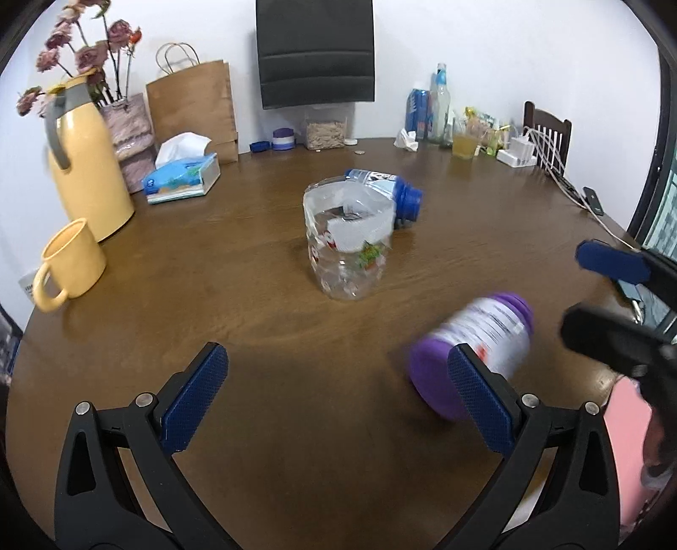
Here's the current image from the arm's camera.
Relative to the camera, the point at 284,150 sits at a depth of 0.610 m.
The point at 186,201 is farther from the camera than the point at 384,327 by 0.195 m.
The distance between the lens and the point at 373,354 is 0.200 m.
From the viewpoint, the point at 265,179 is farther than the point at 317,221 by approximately 0.274 m.
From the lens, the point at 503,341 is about 0.132 m away.
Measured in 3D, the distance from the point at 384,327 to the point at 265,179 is 0.375 m.
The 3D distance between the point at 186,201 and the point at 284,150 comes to 0.301 m.
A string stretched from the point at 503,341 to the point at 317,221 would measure 0.153 m.
